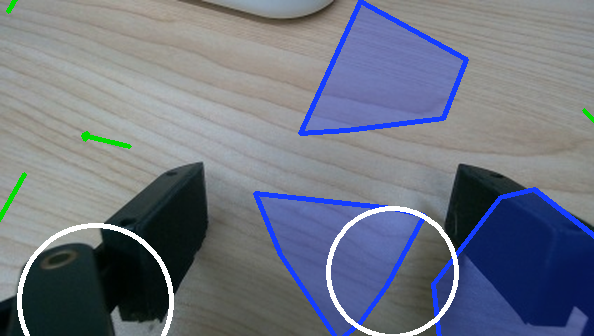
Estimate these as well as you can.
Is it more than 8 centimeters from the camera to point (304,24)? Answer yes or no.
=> yes
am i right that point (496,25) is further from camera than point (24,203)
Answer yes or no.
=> yes
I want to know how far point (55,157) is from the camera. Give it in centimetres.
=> 11.8 centimeters
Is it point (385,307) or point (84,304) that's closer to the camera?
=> point (84,304)
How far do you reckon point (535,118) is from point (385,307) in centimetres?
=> 9.9 centimeters
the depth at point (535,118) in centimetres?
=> 12.4 centimeters
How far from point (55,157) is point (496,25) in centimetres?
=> 20.6 centimeters
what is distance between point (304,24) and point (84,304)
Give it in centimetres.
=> 14.1 centimeters
